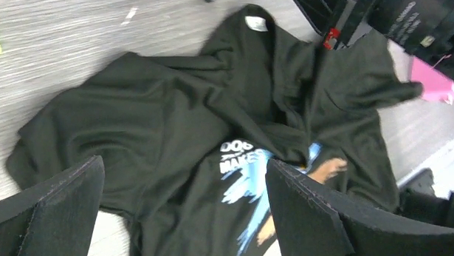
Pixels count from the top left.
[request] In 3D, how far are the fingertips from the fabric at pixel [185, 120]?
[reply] 8.2 inches.
